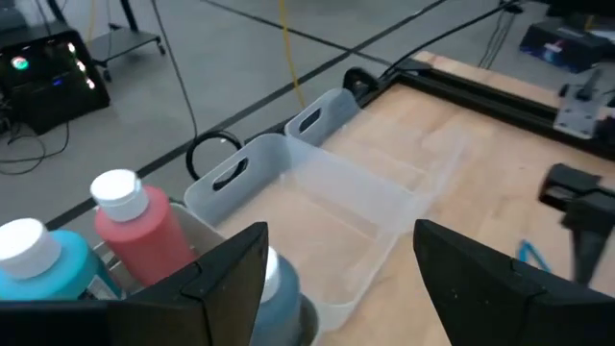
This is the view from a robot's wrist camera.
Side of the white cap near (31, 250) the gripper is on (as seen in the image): right
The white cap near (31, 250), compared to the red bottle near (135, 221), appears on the left side in the image.
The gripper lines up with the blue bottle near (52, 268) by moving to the left.
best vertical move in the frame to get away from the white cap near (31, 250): up
